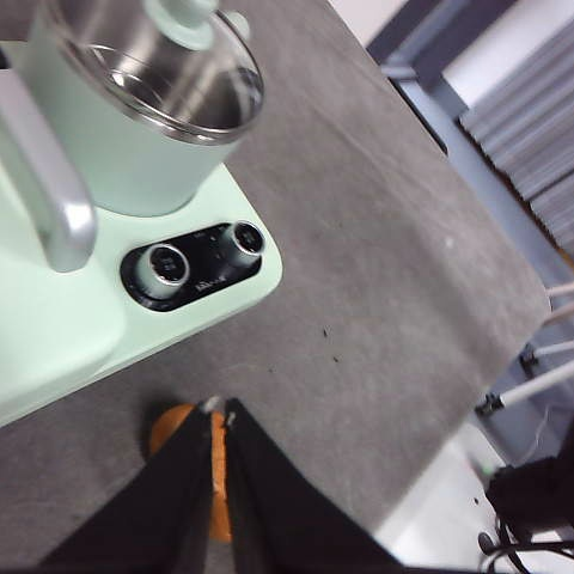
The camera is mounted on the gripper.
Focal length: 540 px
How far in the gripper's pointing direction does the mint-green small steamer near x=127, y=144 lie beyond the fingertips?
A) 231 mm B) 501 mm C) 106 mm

A

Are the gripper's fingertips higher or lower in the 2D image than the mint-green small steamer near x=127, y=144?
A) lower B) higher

A

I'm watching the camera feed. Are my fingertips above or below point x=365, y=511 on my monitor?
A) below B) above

B

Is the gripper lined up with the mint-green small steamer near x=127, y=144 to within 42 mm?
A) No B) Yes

A

